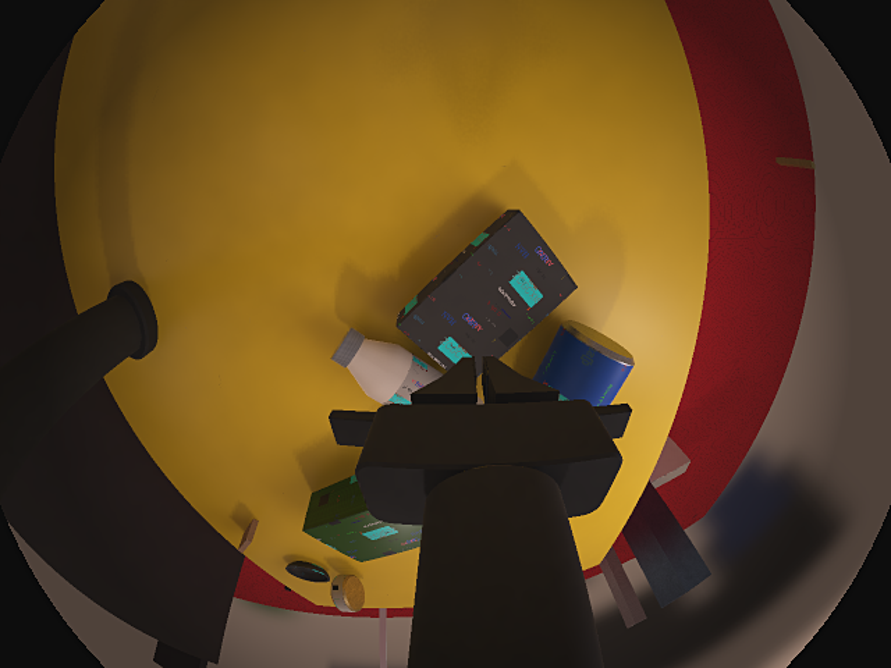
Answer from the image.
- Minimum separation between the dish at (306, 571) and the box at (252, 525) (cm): 10.2
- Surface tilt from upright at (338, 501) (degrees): 0
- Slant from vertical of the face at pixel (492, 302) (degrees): 90
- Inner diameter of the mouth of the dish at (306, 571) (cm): 8.4
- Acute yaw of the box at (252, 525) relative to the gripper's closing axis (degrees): 48
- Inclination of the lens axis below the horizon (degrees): 66
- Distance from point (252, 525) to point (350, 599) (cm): 23.9
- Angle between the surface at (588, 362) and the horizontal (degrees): 42
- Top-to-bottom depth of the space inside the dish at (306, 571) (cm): 1.6
